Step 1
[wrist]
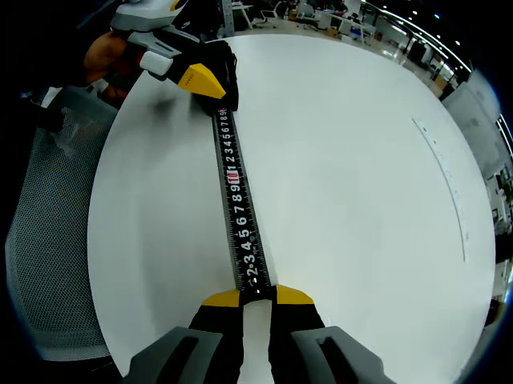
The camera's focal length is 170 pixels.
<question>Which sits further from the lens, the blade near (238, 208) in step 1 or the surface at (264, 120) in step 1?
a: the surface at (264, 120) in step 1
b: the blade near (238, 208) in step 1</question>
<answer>a</answer>
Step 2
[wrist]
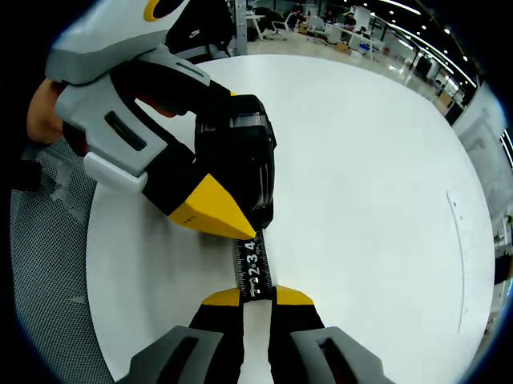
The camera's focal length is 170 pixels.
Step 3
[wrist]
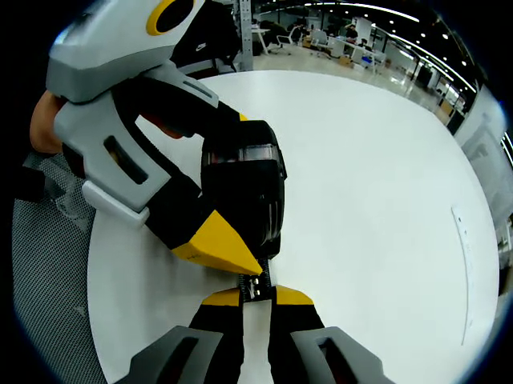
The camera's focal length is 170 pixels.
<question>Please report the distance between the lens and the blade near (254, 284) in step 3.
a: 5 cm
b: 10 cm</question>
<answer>b</answer>
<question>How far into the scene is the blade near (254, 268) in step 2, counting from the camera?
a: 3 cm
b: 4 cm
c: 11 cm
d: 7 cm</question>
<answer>c</answer>
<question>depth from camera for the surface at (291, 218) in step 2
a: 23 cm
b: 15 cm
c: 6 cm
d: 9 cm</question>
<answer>b</answer>
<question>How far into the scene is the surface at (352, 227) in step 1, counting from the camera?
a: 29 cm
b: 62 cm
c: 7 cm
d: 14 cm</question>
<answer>d</answer>
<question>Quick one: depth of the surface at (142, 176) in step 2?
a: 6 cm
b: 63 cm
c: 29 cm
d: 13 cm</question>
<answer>a</answer>
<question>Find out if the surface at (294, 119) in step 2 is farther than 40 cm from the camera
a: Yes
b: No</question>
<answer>b</answer>
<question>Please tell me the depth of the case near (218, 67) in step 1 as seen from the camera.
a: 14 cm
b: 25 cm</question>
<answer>a</answer>
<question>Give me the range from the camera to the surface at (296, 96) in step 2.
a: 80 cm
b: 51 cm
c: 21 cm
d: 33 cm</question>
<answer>c</answer>
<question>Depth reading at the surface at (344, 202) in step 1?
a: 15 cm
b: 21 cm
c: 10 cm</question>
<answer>a</answer>
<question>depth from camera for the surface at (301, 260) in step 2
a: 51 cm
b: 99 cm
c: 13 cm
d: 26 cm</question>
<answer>c</answer>
